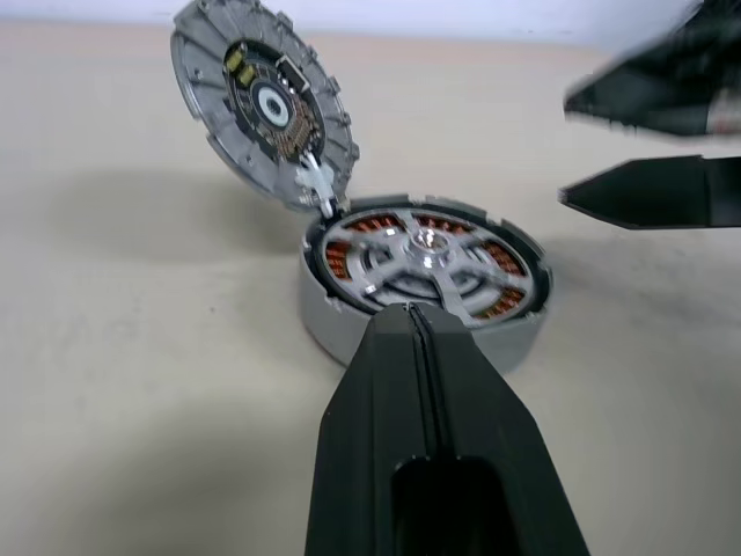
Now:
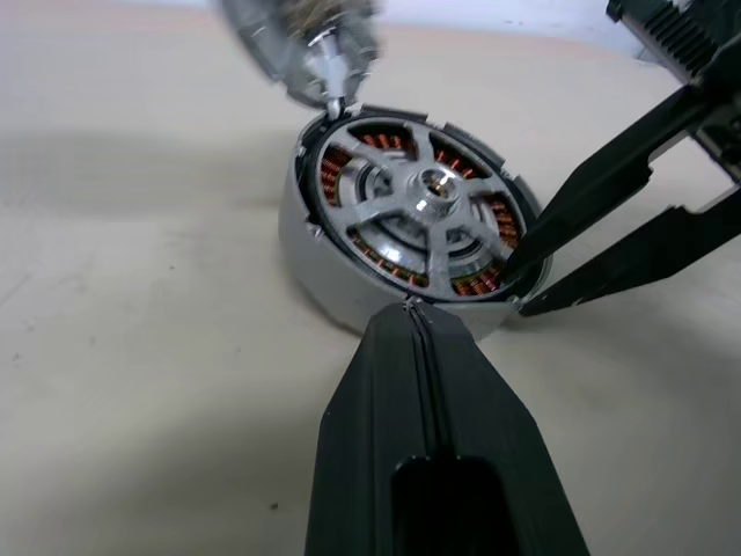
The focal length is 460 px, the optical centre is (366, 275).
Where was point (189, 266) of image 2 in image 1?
[226, 307]
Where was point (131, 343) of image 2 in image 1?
[180, 384]
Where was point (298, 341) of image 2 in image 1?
[328, 377]
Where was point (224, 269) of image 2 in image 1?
[257, 309]
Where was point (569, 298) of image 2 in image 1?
moved
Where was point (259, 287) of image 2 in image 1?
[291, 326]
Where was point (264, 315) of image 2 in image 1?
[297, 353]
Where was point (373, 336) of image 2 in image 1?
on the gripper
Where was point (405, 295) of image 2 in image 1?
hidden
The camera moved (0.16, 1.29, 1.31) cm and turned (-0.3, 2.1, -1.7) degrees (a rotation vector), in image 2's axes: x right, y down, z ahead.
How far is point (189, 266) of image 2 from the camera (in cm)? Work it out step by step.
Match in image 1: (226, 307)
Lens distortion: small
Without the rotation = (226, 307) rotated by (0.3, -2.1, 1.7) degrees = (207, 300)
Disparity in y = 300 - 266 = 34 px
Pixels from centre = 300 - 275 = 25 px
Depth = (focal length × move down - pixels from centre × move ahead) / disparity = (460 × 1.29 - 25 × 1.31) / 34 = (593.4 - 32.75) / 34 = 560.65 / 34 = 16.5 cm
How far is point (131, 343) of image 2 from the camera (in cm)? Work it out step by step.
Match in image 1: (180, 384)
Lens distortion: small
Without the rotation = (180, 384) rotated by (0.3, -2.1, 1.7) degrees = (157, 377)
Disparity in y = 377 - 343 = 34 px
Pixels from centre = 377 - 275 = 102 px
Depth = (focal length × move down - pixels from centre × move ahead) / disparity = (460 × 1.29 - 102 × 1.31) / 34 = (593.4 - 133.62) / 34 = 459.78 / 34 = 13.5 cm
